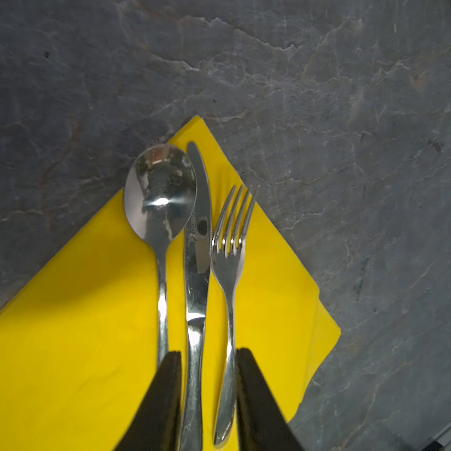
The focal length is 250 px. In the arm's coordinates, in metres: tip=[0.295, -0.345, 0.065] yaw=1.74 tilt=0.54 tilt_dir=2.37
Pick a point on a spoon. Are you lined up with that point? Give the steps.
Spoon: at (159, 190)
Spot straight below the gripper: (162, 311)
Gap right in the picture ≈ -0.001 m
Gap up in the picture ≈ 0.060 m
Picture right, in the arm's axes = (cos(yaw), sin(yaw)) = (cos(1.74), sin(1.74)) = (-0.168, 0.986)
Picture up, in the arm's axes = (-sin(yaw), cos(yaw)) = (-0.986, -0.168)
Move = gap right * picture right + gap up * picture up = -0.001 * (-0.168, 0.986) + 0.060 * (-0.986, -0.168) = (-0.059, -0.011) m
Target = tip + move = (0.295, -0.345) + (-0.059, -0.011) = (0.236, -0.356) m
Distance to move = sqrt((-0.059)^2 + (-0.011)^2) = 0.060 m
Lined up (within 0.02 m)? 0.060 >= 0.02, so no
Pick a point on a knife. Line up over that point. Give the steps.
Knife: at (197, 259)
Spot straight below the gripper: (162, 311)
Gap right in the picture ≈ 0.021 m
Gap up in the picture ≈ 0.024 m
Picture right, in the arm's axes = (cos(yaw), sin(yaw)) = (cos(1.74), sin(1.74)) = (-0.168, 0.986)
Picture up, in the arm's axes = (-sin(yaw), cos(yaw)) = (-0.986, -0.168)
Move = gap right * picture right + gap up * picture up = 0.021 * (-0.168, 0.986) + 0.024 * (-0.986, -0.168) = (-0.027, 0.017) m
Target = tip + move = (0.295, -0.345) + (-0.027, 0.017) = (0.268, -0.328) m
Distance to move = sqrt((-0.027)^2 + 0.017^2) = 0.032 m
Lined up already (within 0.02 m)? 0.032 >= 0.02, so no
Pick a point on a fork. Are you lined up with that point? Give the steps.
Fork: at (227, 241)
Spot straight below the gripper: (162, 311)
Gap right in the picture ≈ 0.040 m
Gap up in the picture ≈ 0.032 m
Picture right, in the arm's axes = (cos(yaw), sin(yaw)) = (cos(1.74), sin(1.74)) = (-0.168, 0.986)
Picture up, in the arm's axes = (-sin(yaw), cos(yaw)) = (-0.986, -0.168)
Move = gap right * picture right + gap up * picture up = 0.040 * (-0.168, 0.986) + 0.032 * (-0.986, -0.168) = (-0.038, 0.034) m
Target = tip + move = (0.295, -0.345) + (-0.038, 0.034) = (0.257, -0.311) m
Distance to move = sqrt((-0.038)^2 + 0.034^2) = 0.051 m
Lined up (within 0.02 m)? 0.051 >= 0.02, so no
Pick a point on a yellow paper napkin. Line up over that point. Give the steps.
Yellow paper napkin: at (47, 382)
Spot straight below the gripper: (162, 311)
Gap right in the picture ≈ -0.055 m
Gap up in the picture ≈ -0.022 m
Picture right, in the arm's axes = (cos(yaw), sin(yaw)) = (cos(1.74), sin(1.74)) = (-0.168, 0.986)
Picture up, in the arm's axes = (-sin(yaw), cos(yaw)) = (-0.986, -0.168)
Move = gap right * picture right + gap up * picture up = -0.055 * (-0.168, 0.986) + (-0.022) * (-0.986, -0.168) = (0.031, -0.051) m
Target = tip + move = (0.295, -0.345) + (0.031, -0.051) = (0.326, -0.396) m
Distance to move = sqrt(0.031^2 + (-0.051)^2) = 0.060 m
Lined up already (within 0.02 m)? 0.060 >= 0.02, so no
